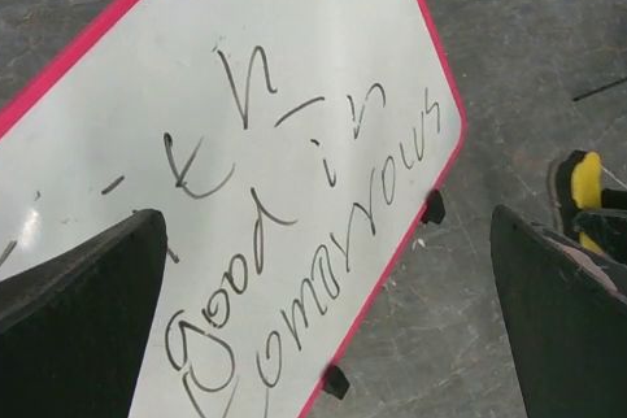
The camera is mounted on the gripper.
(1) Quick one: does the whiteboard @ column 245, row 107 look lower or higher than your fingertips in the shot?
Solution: The whiteboard @ column 245, row 107 is higher in the shot.
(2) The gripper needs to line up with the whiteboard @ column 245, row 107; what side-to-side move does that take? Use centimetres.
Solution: Looks like 4.2 centimetres left.
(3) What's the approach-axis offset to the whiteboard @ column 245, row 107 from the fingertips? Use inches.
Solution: About 4.7 inches.
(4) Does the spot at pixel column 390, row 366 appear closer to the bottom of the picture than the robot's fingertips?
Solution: Yes.
